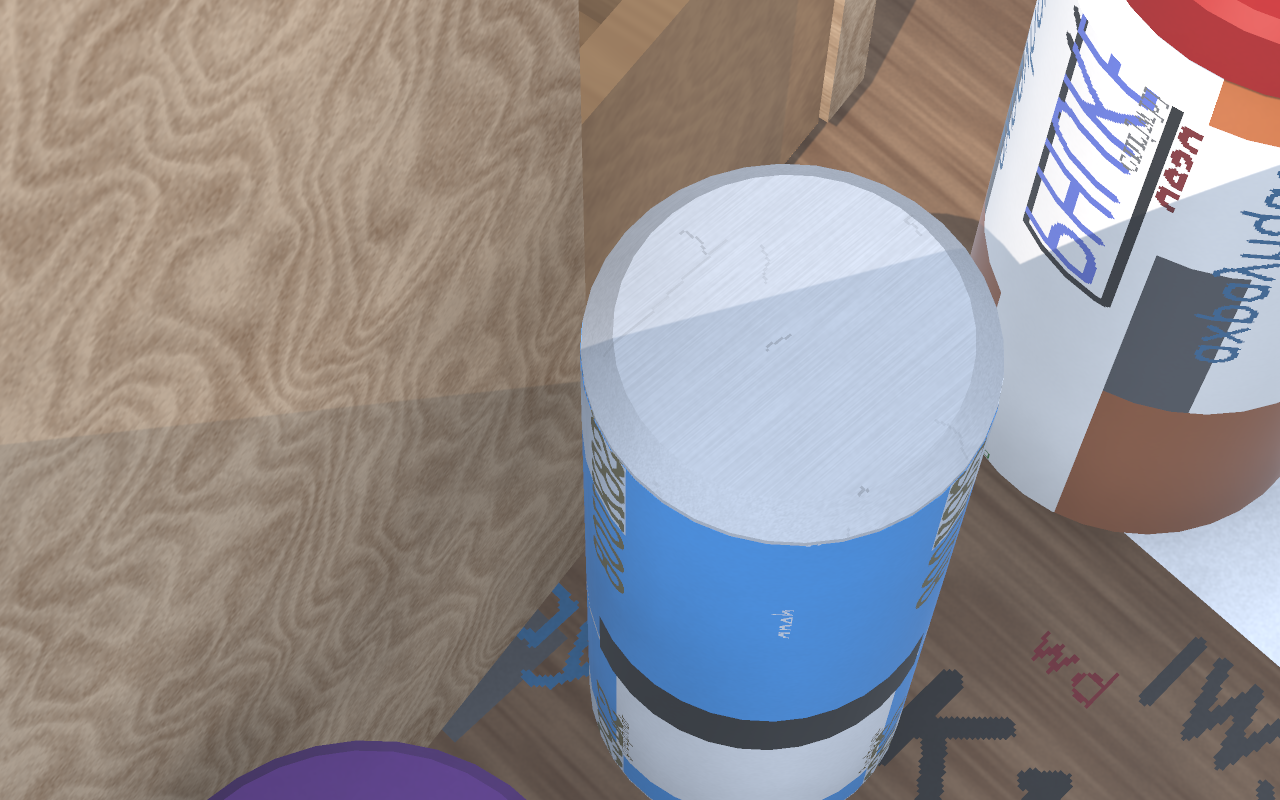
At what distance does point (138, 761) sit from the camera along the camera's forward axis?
12.35 inches

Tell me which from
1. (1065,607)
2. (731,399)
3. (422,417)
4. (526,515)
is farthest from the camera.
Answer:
(1065,607)

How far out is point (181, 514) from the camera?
0.922ft

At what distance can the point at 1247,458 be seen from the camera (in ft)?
1.367

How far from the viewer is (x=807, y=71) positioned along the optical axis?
448 millimetres

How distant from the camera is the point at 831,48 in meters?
0.450

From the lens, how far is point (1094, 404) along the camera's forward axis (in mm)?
403

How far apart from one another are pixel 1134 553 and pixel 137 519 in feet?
0.735

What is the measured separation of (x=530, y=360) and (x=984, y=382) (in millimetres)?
73

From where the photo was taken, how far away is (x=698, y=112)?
1.337ft

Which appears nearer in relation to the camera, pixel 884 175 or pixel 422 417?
pixel 422 417

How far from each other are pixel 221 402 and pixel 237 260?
0.022m

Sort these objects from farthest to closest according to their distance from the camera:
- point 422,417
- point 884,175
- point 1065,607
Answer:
point 884,175 > point 1065,607 > point 422,417

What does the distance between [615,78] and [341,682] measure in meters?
0.096

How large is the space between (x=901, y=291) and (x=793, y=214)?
0.056ft

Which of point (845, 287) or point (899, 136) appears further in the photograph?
point (899, 136)

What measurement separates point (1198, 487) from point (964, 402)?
0.127m

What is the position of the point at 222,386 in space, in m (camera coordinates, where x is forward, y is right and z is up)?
(0.271, -0.045, 0.001)

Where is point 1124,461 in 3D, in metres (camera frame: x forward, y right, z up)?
(0.416, 0.079, -0.010)

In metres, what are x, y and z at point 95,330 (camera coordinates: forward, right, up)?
(0.238, -0.051, 0.007)

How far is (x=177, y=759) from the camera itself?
1.068ft

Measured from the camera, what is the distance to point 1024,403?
1.375ft
